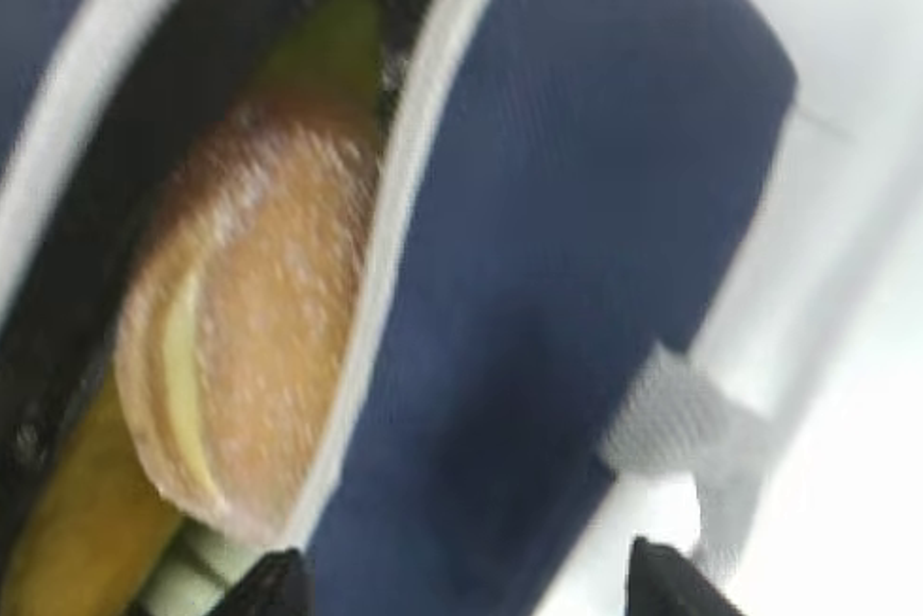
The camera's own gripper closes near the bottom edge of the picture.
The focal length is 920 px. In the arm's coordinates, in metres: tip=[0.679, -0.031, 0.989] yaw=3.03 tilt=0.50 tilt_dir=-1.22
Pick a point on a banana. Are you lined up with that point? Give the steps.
Banana: pixel (72, 569)
Going straight down, the gripper lands at: (586, 501)
Error right in the picture: about -0.125 m
Error up in the picture: about -0.011 m
Picture right, in the arm's axes = (cos(yaw), sin(yaw)) = (cos(3.03), sin(3.03)) = (-0.994, 0.111)
Picture up, in the arm's axes = (-sin(yaw), cos(yaw)) = (-0.111, -0.994)
Move = error right * picture right + error up * picture up = -0.125 * (-0.994, 0.111) + (-0.011) * (-0.111, -0.994) = (0.125, -0.003) m
Goal = tip + move = (0.679, -0.031) + (0.125, -0.003) = (0.804, -0.034) m
Length of the move = sqrt(0.125^2 + (-0.003)^2) = 0.125 m
Lined up (within 0.02 m)? 0.125 >= 0.02, so no
